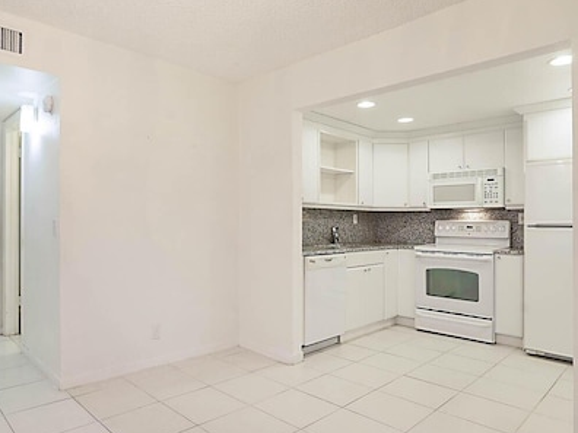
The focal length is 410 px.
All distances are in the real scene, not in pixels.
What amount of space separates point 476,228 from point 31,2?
15.8ft

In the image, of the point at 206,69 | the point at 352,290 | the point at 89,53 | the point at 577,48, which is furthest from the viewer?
the point at 352,290

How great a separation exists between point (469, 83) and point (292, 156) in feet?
5.20

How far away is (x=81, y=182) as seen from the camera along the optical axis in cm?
284

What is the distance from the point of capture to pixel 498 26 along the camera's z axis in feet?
8.51

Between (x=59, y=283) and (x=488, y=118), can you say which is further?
(x=488, y=118)

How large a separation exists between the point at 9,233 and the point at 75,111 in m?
1.96

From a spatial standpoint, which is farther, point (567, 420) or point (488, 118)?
point (488, 118)

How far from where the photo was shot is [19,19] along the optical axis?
2.55 meters

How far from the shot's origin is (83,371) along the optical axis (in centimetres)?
284

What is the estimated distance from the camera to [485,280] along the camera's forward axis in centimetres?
448

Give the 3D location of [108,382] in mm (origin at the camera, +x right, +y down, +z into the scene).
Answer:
(-1355, 1247, 2911)

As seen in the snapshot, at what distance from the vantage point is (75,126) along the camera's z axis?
9.27 ft

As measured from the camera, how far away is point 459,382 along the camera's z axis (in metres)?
3.33

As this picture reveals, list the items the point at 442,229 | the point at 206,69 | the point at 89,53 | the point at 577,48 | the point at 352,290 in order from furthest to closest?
the point at 442,229
the point at 352,290
the point at 206,69
the point at 89,53
the point at 577,48

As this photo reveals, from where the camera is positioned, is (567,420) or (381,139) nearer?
(567,420)

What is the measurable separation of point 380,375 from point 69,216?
2676 millimetres

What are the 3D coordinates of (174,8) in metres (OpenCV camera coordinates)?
(-0.73, -1.32, 2.56)

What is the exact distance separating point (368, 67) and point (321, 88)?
419 millimetres

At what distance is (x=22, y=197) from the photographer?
11.3 feet

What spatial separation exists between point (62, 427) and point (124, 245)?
1334mm

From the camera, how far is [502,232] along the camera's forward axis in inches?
195

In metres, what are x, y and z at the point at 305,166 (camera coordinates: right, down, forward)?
(0.14, -0.52, 4.42)
